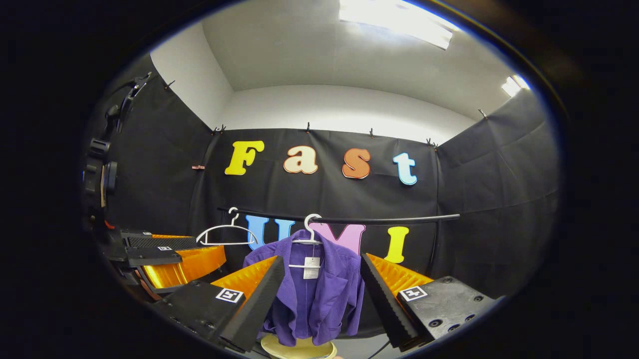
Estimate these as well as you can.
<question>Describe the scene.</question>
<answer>A purple jacket hangs on a white hanger from a dark horizontal rail, with an empty white hanger to its left. Black fabric covers the walls behind, decorated with large colourful letters, including the word "Fast" at the top. Gripper jaws with black and orange parts reach in from the bottom, and another robotic-looking device is at the left.</answer>
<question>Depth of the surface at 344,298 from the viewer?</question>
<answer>37.3 cm.</answer>
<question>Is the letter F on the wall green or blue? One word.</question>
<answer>Yellow</answer>
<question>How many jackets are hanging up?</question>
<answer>There is one jacket hanging up.</answer>
